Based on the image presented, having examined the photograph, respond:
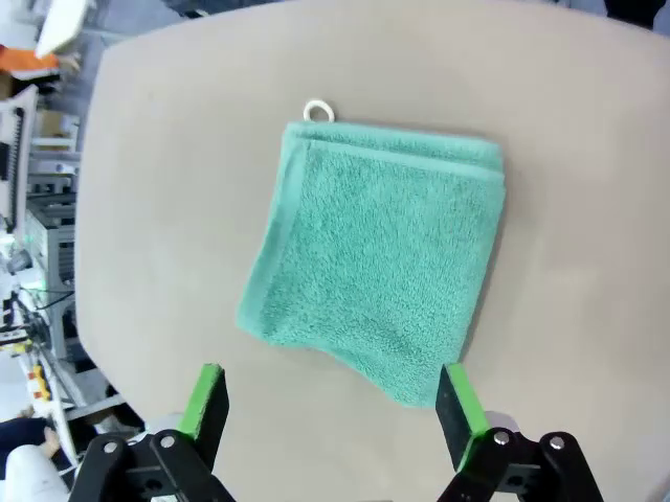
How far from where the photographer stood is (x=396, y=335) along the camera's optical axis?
26.7cm

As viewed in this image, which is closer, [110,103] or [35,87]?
[110,103]

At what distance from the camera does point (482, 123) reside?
0.23 m

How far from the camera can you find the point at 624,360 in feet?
0.61

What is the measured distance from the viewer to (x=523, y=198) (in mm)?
217

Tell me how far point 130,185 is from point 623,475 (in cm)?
62.8

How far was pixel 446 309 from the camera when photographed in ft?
0.81

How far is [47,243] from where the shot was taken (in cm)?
122.5

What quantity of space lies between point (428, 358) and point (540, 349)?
7.9 centimetres

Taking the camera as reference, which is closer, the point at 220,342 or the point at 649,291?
the point at 649,291

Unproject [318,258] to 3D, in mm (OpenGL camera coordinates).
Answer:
(-14, 0, -287)

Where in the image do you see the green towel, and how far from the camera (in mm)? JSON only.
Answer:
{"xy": [378, 257], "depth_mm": 270}

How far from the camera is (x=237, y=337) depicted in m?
0.37

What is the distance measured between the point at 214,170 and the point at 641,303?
38.5 centimetres

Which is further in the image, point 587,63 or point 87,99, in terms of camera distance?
point 87,99

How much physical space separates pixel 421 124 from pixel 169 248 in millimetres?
324

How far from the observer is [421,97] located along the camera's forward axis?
24.7 centimetres

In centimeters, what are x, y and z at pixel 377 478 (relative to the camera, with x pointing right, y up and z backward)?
(3.6, -19.3, -29.4)
